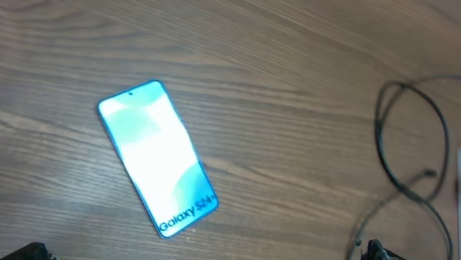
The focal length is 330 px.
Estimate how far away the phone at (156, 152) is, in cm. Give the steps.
Real size ≈ 15.5 cm
Edges: (126, 91), (192, 222)
Apparent size = √((192 - 126)² + (222 - 91)²) = 147 px
Depth = focal length × real size / apparent size = 330 × 15.5 / 147 = 34.8 cm
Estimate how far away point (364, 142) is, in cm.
49.0
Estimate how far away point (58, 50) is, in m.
0.323
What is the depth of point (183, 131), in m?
0.362
